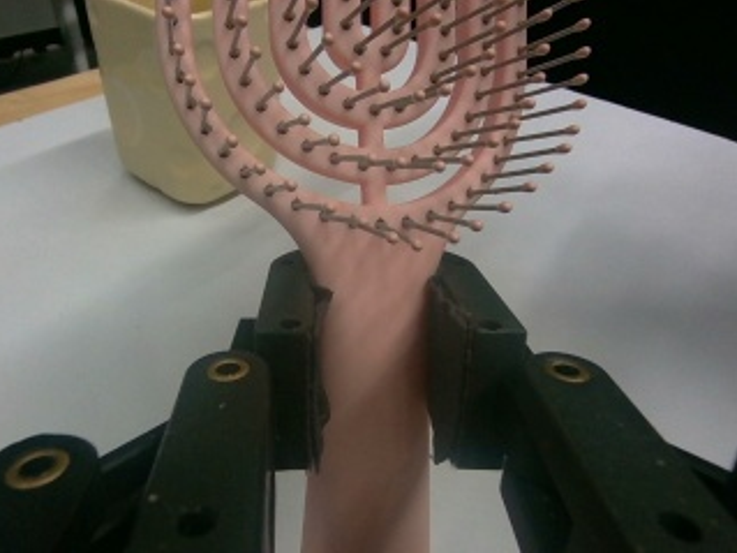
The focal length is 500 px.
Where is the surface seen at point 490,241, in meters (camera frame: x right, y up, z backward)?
(0.073, 0.021, -0.313)

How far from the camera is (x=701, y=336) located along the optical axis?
0.28 m

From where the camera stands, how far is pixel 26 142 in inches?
12.86

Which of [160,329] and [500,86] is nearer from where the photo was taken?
[500,86]

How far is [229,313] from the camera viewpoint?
24.0cm

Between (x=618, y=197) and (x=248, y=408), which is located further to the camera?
(x=618, y=197)

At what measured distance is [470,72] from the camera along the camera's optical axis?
0.08 metres

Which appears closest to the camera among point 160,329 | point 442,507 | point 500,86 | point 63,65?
point 500,86

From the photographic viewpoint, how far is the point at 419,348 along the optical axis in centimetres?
9.6

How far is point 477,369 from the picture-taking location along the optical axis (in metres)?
0.08

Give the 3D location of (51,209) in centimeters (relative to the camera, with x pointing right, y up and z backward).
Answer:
(-18.6, 3.9, -27.8)

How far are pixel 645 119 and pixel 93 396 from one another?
503mm

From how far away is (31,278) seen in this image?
0.24m

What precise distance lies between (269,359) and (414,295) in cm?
3.2

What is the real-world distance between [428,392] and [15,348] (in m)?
0.20

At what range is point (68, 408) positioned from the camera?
0.19m

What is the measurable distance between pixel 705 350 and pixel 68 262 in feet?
1.09

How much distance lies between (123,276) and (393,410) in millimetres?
204

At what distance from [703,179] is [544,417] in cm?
42.4

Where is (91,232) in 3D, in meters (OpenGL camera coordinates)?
(-0.156, 0.025, -0.268)

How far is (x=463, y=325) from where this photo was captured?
79mm

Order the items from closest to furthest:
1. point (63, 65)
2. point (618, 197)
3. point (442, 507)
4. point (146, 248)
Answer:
point (442, 507) → point (146, 248) → point (618, 197) → point (63, 65)

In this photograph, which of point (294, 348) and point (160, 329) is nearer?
point (294, 348)
